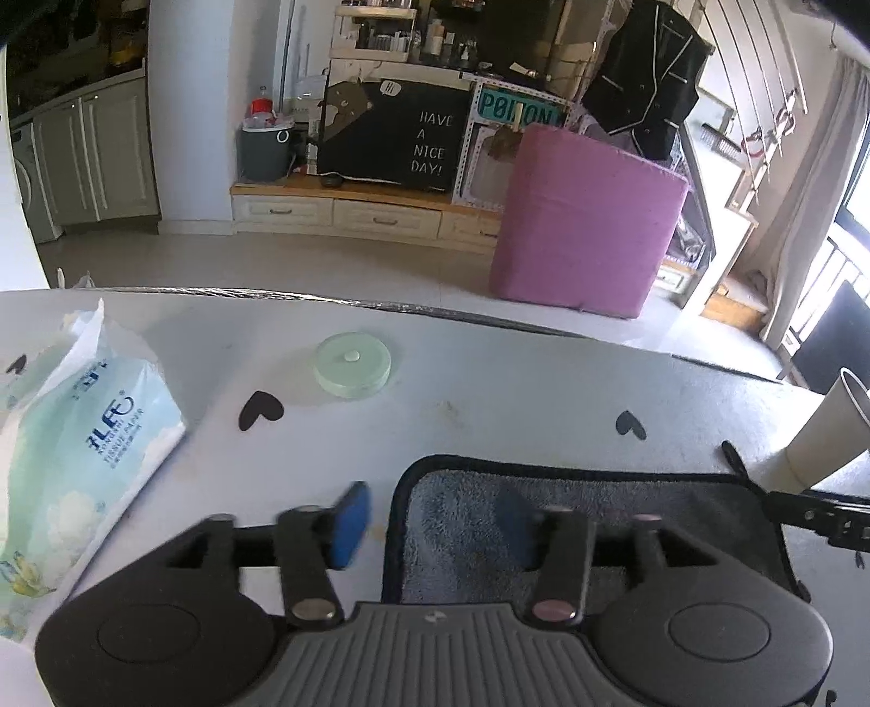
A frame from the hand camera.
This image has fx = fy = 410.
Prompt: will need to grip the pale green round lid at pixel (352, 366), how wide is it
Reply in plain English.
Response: The width of the pale green round lid at pixel (352, 366) is 5.1 centimetres.

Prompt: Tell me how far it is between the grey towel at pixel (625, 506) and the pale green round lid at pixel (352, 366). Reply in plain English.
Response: Straight-line distance, the grey towel at pixel (625, 506) to the pale green round lid at pixel (352, 366): 19.0 centimetres.

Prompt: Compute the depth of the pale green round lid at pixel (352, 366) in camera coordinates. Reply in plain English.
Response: Along the camera's viewing axis, the pale green round lid at pixel (352, 366) is 25.2 centimetres out.

